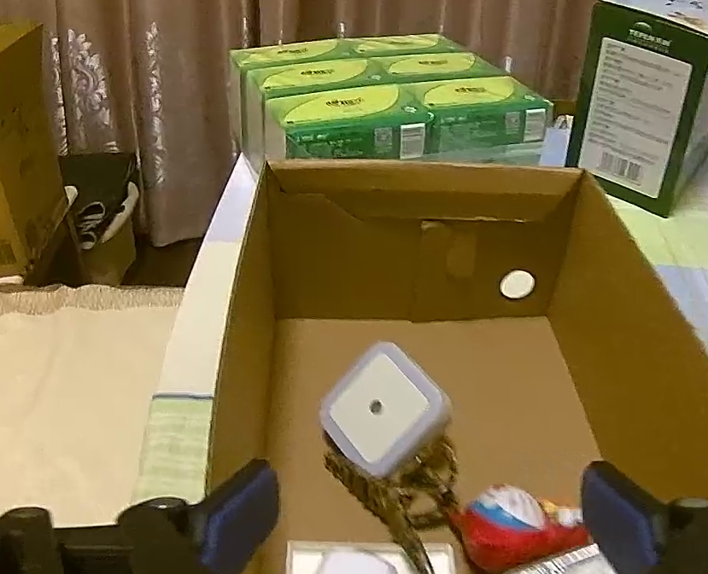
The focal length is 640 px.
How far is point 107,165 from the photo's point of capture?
158.9cm

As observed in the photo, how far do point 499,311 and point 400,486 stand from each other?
0.19m

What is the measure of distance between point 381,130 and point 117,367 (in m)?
0.50

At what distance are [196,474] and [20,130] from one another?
89.3 cm

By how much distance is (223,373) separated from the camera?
0.816ft

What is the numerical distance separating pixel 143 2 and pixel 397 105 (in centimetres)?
117.6

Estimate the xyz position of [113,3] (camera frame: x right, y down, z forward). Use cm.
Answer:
(-63.6, -72.6, 144.9)

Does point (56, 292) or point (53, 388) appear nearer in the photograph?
point (53, 388)

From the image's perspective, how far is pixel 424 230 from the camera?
417 millimetres

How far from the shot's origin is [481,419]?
39.7 cm

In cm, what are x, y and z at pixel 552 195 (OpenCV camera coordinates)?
(12.8, -6.1, 40.1)

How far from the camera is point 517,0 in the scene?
1377mm

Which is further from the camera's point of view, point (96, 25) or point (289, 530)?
point (96, 25)

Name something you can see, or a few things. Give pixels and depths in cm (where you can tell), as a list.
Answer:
- open cardboard box (243, 304)
- green carton (652, 117): 56.1 cm
- box stand green tissue packs (380, 105): 55.0 cm
- braided cord (400, 508)
- white square night light (383, 413): 34.6 cm

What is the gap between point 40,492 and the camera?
65.3 centimetres

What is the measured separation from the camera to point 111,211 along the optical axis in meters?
1.47

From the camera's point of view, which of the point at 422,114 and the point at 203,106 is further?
the point at 203,106

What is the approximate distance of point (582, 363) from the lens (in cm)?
40.3
